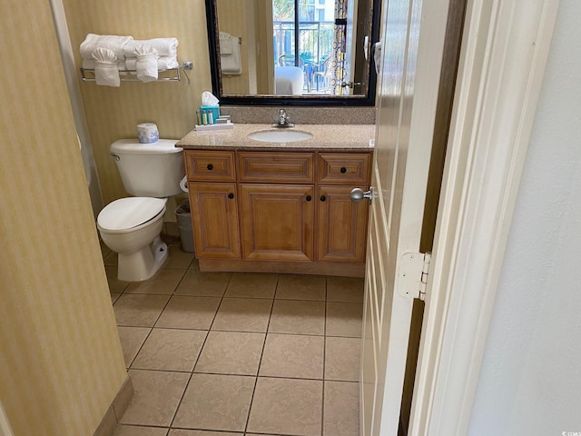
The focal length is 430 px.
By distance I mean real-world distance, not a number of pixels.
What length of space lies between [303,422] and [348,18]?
83.2 inches

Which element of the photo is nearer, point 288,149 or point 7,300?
point 7,300

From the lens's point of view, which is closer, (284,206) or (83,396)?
(83,396)

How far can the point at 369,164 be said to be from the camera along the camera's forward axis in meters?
2.24

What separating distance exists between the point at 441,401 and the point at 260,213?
1802mm

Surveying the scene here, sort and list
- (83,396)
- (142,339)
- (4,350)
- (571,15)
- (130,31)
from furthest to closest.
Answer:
(130,31), (142,339), (83,396), (4,350), (571,15)

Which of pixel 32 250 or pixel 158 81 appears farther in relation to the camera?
pixel 158 81

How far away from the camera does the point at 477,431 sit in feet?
2.41

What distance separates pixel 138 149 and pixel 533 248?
242 cm

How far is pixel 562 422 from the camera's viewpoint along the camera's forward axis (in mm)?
590

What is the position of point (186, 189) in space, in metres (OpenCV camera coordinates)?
(-0.65, -0.18, 2.69)

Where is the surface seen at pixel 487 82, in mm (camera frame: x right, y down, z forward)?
(237, -164, 519)

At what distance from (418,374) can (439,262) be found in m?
0.22

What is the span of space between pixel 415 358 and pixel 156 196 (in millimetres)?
2122

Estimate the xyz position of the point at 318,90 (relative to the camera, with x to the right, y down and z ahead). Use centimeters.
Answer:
(17, -78, 262)

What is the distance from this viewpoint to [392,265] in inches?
30.4

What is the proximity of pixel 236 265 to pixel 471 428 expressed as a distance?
2037 mm

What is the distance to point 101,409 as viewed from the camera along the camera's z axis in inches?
61.5

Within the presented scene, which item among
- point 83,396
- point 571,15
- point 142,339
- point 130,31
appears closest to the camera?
point 571,15

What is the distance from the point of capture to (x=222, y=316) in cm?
231

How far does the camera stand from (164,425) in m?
1.68

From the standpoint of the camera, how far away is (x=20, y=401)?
115 centimetres

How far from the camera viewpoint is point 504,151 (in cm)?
54
